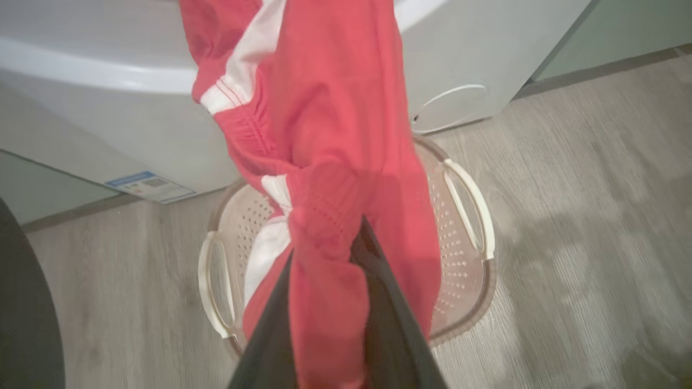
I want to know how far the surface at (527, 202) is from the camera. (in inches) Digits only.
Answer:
17.2
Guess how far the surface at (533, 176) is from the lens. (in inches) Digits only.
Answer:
17.6
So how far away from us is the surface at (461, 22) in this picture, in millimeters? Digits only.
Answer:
241
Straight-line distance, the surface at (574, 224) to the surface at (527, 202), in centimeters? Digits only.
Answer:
7.8
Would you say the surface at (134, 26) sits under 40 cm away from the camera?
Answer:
yep
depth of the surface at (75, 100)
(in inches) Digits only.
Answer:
8.5
